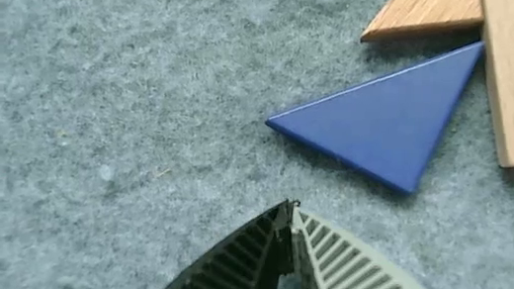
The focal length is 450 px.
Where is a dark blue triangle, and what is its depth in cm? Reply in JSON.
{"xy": [381, 124], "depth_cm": 12.5}
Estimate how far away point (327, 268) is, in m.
0.098
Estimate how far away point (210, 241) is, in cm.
13.5
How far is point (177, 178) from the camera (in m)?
0.139
